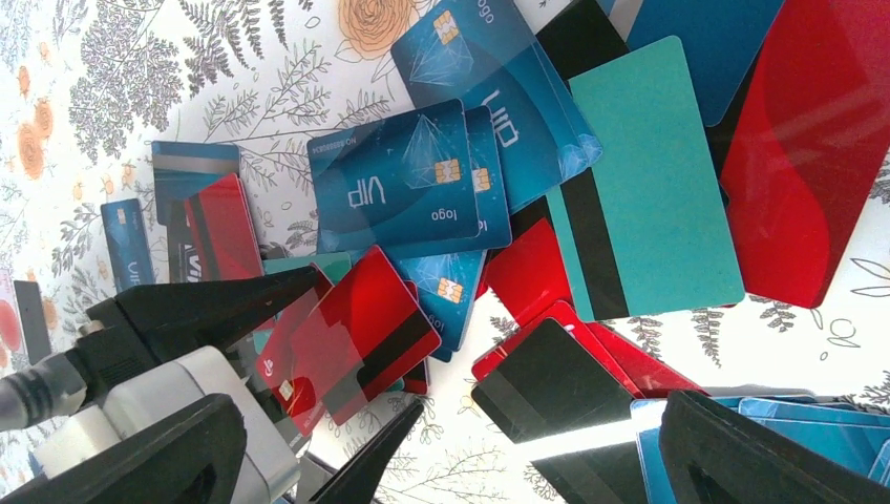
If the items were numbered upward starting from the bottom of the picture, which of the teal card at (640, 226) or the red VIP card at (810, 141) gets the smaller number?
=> The teal card.
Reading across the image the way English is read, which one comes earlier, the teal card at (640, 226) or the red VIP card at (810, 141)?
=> The teal card.
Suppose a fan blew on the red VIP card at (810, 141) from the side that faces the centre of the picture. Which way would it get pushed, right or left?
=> Right.
